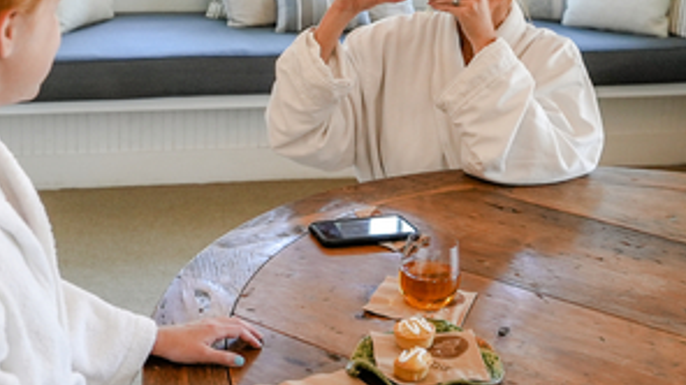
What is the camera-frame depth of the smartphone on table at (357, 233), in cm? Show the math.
Edge pixels: (311, 234), (415, 226)
Physical size parallel to the image plane: about 16.2 cm
Apparent size = sqrt((415 - 311)^2 + (234 - 226)^2) = 104 px
Focal length: about 1130 px
Distance = focal length * physical size / apparent size = 1130 * 16.2 / 104 = 176.0 cm
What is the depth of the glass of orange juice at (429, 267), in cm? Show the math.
Edge pixels: (428, 234), (428, 311)
Physical size parallel to the image plane: about 10.2 cm
Apparent size = 311 - 234 = 77 px
Distance = focal length * physical size / apparent size = 1130 * 10.2 / 77 = 149.7 cm
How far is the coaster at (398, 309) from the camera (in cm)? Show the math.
Edge pixels: (372, 293), (468, 312)
Physical size parallel to the image plane: about 13.2 cm
Apparent size = sqrt((468 - 372)^2 + (312 - 293)^2) = 98 px
Distance = focal length * physical size / apparent size = 1130 * 13.2 / 98 = 152.2 cm
